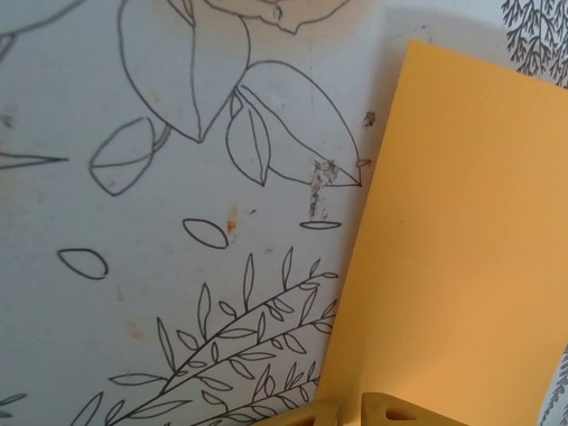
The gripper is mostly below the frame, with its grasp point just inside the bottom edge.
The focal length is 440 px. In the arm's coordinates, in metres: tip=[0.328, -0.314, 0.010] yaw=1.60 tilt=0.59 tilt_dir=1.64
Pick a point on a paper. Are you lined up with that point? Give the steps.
Paper: pixel (513, 179)
Going straight down, the gripper lands at: (348, 416)
Error right in the image ≈ 0.040 m
Error up in the image ≈ 0.045 m
Image right, in the arm's axes = (cos(yaw), sin(yaw)) = (cos(1.60), sin(1.60)) = (-0.029, 1.000)
Image up, in the arm's axes = (-sin(yaw), cos(yaw)) = (-1.000, -0.029)
Move = error right · image right + error up · image up = 0.040 · (-0.029, 1.000) + 0.045 · (-1.000, -0.029) = (-0.046, 0.039) m
Goal = tip + move = (0.328, -0.314) + (-0.046, 0.039) = (0.282, -0.275) m
Distance to move = √((-0.046)² + 0.039²) = 0.060 m
Lined up (within 0.02 m)? 0.060 ≥ 0.02, so no
